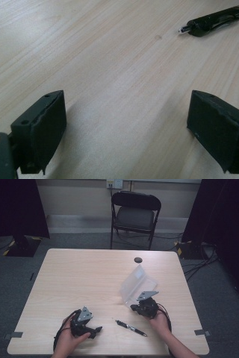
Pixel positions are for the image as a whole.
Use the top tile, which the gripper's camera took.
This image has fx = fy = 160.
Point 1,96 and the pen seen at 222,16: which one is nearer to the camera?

point 1,96

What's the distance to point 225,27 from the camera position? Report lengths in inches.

6.0 inches

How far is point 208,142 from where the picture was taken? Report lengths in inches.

3.1 inches

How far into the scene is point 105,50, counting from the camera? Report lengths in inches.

5.2 inches

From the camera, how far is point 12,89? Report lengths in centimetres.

11.2 centimetres

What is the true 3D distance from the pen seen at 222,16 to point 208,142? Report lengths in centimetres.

12.1 centimetres

